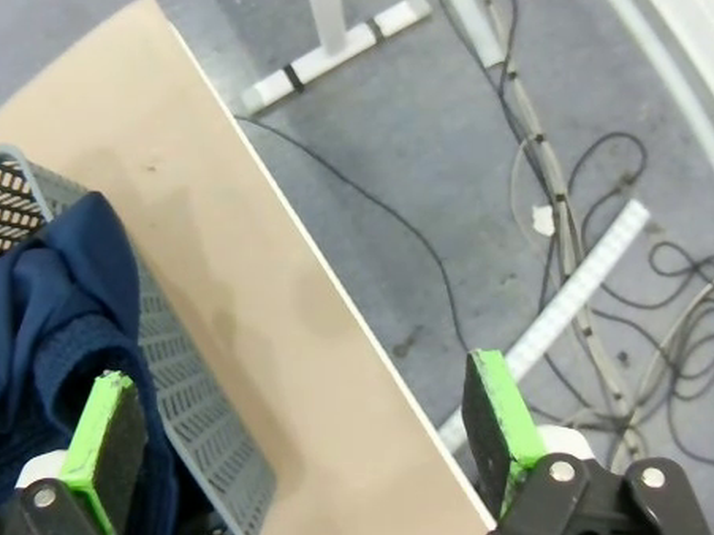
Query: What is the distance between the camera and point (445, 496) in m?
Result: 0.41 m.
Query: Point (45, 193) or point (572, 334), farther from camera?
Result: Point (572, 334).
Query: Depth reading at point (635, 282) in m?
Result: 1.26 m.
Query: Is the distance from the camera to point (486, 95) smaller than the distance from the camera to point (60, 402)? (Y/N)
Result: N.
